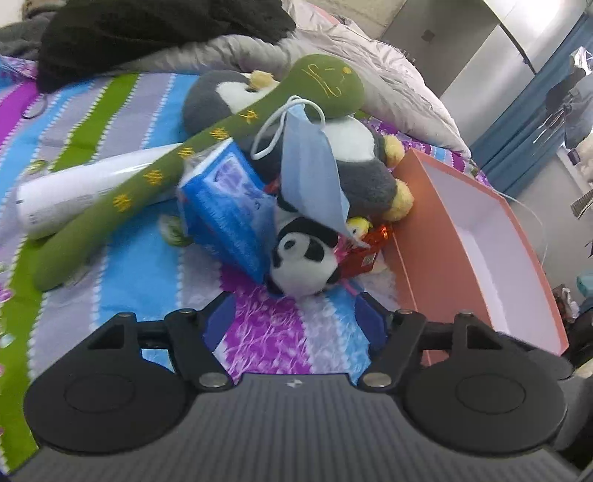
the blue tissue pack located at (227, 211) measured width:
10.8 centimetres
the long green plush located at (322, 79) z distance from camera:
29.8 centimetres
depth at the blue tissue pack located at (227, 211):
21.2 centimetres
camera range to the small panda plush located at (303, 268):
22.1 centimetres
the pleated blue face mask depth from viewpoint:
18.9 centimetres
